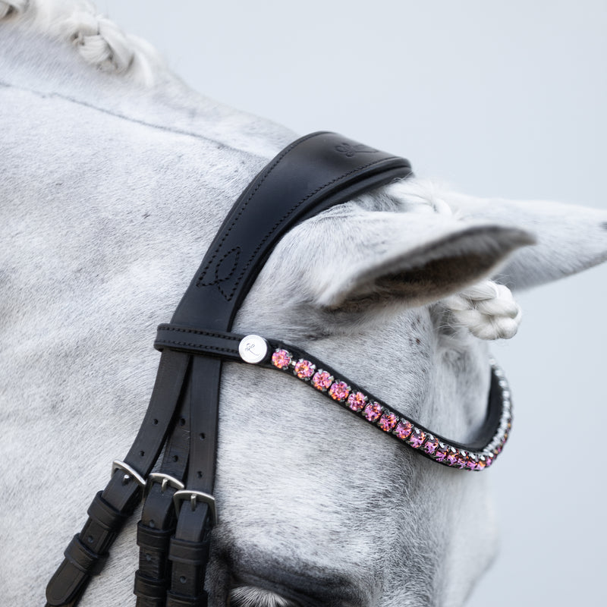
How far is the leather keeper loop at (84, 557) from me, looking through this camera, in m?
0.616 meters.

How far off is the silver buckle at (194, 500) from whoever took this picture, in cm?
60.1 centimeters.

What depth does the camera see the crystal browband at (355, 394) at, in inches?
24.0 inches.

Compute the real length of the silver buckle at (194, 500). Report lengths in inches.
1.0 inches.

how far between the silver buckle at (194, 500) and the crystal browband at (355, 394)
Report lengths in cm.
10.8 centimeters.

